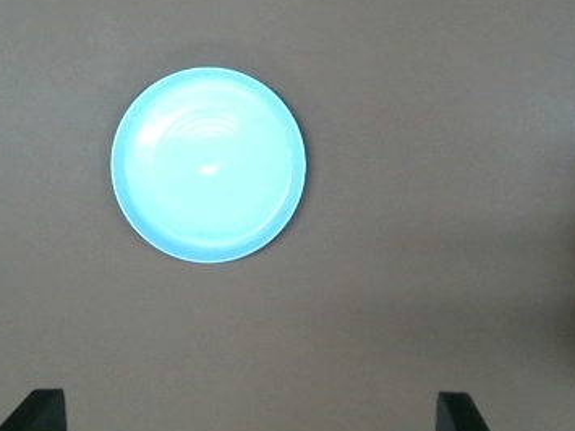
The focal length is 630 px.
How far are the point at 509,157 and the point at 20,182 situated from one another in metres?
0.48

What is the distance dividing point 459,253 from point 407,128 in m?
0.13

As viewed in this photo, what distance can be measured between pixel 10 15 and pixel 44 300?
0.28m

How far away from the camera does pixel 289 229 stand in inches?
24.31

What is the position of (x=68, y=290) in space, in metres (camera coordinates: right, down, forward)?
(-0.218, 0.075, 0.629)

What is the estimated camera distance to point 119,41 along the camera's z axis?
60.8 cm

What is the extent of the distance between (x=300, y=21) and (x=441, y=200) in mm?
221

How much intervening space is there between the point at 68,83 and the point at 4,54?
0.07m

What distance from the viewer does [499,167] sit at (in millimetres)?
607

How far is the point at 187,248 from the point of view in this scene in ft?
2.00

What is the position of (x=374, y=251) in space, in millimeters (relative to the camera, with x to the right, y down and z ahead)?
(86, 35, 617)

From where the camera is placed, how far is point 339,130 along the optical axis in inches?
23.97

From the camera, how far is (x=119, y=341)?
632 mm

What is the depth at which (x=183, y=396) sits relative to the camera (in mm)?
634

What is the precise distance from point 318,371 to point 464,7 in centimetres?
38.3

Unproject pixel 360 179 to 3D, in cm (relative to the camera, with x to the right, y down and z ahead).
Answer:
(7.1, -3.6, 61.2)

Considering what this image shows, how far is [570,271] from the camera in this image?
0.61m

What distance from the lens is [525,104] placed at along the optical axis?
601 millimetres
